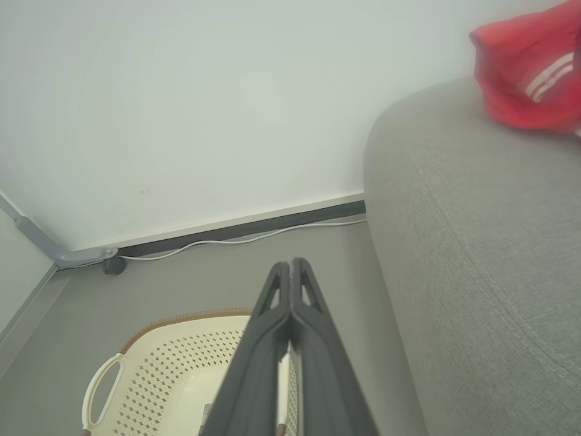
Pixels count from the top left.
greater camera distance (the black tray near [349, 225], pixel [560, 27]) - not found
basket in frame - yes
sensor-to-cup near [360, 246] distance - no cup in this image
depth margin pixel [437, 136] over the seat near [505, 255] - 145 mm
